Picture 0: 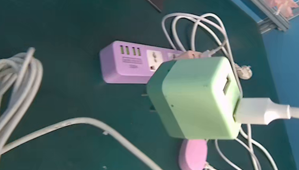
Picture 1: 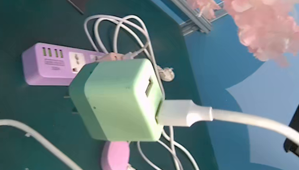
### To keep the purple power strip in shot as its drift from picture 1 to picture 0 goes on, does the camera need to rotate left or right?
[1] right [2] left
1

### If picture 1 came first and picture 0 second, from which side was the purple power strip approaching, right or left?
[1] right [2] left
2

